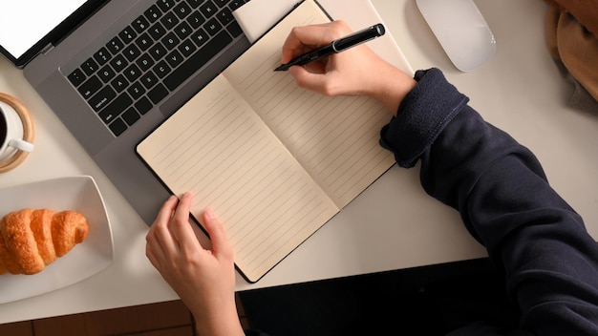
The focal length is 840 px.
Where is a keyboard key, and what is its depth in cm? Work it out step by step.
Position in the image: (197, 60)
Edges: (166, 86), (227, 34)
Size in pixels = sqrt((227 - 166)**2 + (86 - 34)**2) = 80 px
Real size ~ 9.5 cm
Distance = focal length * real size / size in pixels = 840 * 9.5 / 80 = 99.8 cm
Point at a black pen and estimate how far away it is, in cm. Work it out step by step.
Position in the image: (336, 46)
Edges: (274, 70), (383, 28)
Size in pixels = sqrt((383 - 274)**2 + (70 - 28)**2) = 117 px
Real size ~ 12.4 cm
Distance = focal length * real size / size in pixels = 840 * 12.4 / 117 = 89.0 cm
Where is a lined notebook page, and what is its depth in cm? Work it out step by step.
Position in the image: (237, 176)
Edges: (178, 111), (300, 242)
Size in pixels = sqrt((300 - 178)**2 + (242 - 111)**2) = 179 px
Real size ~ 21.1 cm
Distance = focal length * real size / size in pixels = 840 * 21.1 / 179 = 99.0 cm
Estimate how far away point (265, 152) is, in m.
0.989
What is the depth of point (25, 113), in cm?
98.0
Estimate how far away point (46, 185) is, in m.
0.982
